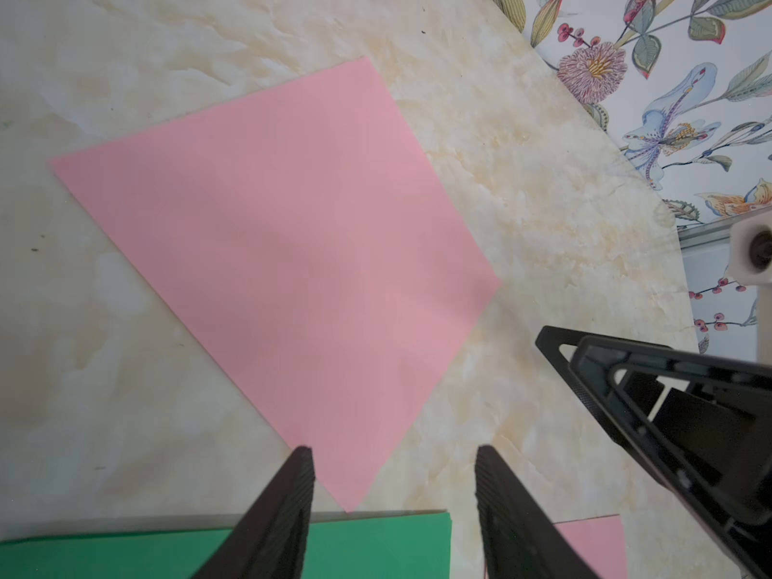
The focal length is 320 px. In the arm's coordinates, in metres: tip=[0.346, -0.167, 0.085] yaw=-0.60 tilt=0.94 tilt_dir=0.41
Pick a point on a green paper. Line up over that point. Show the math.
Green paper: pixel (392, 547)
Where the gripper would land: (303, 434)
Offset right in the image: about 0.052 m
Offset up in the image: about -0.054 m
Image right, in the arm's axes = (cos(yaw), sin(yaw)) = (cos(-0.60), sin(-0.60)) = (0.825, -0.565)
Image up, in the arm's axes = (-sin(yaw), cos(yaw)) = (0.565, 0.825)
Move = offset right * image right + offset up * image up = 0.052 * (0.825, -0.565) + (-0.054) * (0.565, 0.825) = (0.012, -0.074) m
Target = tip + move = (0.346, -0.167) + (0.012, -0.074) = (0.358, -0.241) m
Length of the move = sqrt(0.012^2 + (-0.074)^2) = 0.075 m
Already lined up (within 0.02 m)? 0.075 >= 0.02, so no
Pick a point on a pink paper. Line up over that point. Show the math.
Pink paper: pixel (273, 206)
Where the gripper would land: (303, 434)
Offset right in the image: about -0.024 m
Offset up in the image: about 0.105 m
Image right, in the arm's axes = (cos(yaw), sin(yaw)) = (cos(-0.60), sin(-0.60)) = (0.825, -0.565)
Image up, in the arm's axes = (-sin(yaw), cos(yaw)) = (0.565, 0.825)
Move = offset right * image right + offset up * image up = -0.024 * (0.825, -0.565) + 0.105 * (0.565, 0.825) = (0.040, 0.100) m
Target = tip + move = (0.346, -0.167) + (0.040, 0.100) = (0.386, -0.067) m
Length of the move = sqrt(0.040^2 + 0.100^2) = 0.108 m
Already lined up (within 0.02 m)? 0.108 >= 0.02, so no
